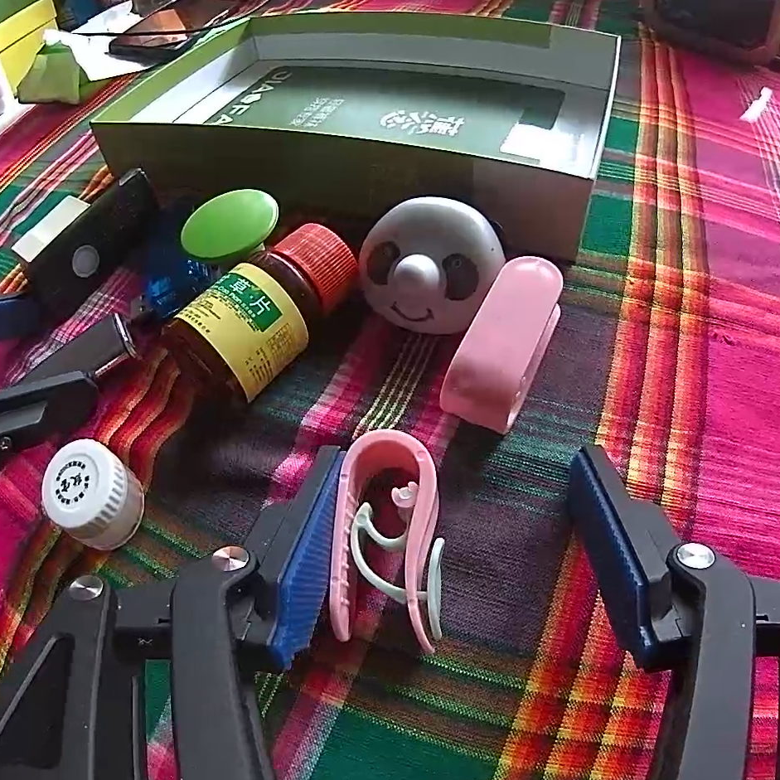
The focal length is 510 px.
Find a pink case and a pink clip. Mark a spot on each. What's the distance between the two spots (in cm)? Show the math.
Pink case: at (501, 347), depth: about 12.5 cm
Pink clip: at (390, 538), depth: about 11.3 cm
Offset in the image plane: about 5.3 cm
Depth offset = 12.5 - 11.3 = 1.2 cm
Total distance = sqrt(offset in the image plane^2 + depth offset^2) = sqrt(5.3^2 + 1.2^2) = 5.4 cm
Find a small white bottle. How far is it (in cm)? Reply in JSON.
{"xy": [91, 492], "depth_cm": 10.1}
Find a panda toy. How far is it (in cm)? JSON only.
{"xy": [431, 264], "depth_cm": 14.2}
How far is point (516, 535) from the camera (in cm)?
11.6
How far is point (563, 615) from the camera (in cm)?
10.3
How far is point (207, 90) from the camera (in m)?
0.270
